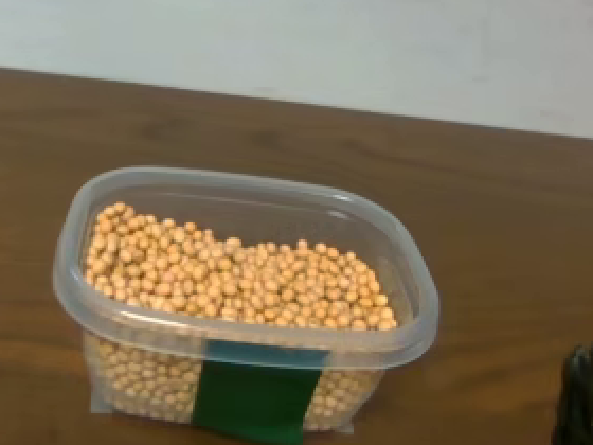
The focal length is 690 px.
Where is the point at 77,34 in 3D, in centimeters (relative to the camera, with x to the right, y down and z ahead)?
(-18.9, -16.2, 56.9)

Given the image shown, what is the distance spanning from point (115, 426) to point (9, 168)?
0.227 metres

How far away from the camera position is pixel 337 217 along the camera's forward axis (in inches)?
14.03

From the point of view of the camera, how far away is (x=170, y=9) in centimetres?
57.6

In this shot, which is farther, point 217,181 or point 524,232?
point 524,232

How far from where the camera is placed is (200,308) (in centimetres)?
27.9

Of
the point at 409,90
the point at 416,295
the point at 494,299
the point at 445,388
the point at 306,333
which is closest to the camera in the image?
the point at 306,333

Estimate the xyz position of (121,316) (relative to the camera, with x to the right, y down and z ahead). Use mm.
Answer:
(-64, 34, 245)

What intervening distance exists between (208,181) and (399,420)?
146mm

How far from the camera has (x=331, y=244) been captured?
0.359 meters

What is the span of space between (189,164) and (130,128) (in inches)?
2.64

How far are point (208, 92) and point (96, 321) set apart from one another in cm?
40.6

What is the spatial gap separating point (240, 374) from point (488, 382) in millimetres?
162

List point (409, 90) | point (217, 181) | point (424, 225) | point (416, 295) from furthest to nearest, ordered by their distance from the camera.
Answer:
point (409, 90) > point (424, 225) > point (217, 181) > point (416, 295)

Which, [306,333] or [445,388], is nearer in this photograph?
[306,333]

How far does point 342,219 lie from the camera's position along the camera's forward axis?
0.357 metres

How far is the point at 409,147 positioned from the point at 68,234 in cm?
39.0

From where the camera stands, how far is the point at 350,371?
10.97 inches

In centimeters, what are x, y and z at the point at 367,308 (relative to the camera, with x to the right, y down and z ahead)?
(3.0, 3.7, 30.9)

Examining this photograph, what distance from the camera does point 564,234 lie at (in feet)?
1.773

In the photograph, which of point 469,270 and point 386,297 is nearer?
point 386,297

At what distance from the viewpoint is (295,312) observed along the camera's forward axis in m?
0.291

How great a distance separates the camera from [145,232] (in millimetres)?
315
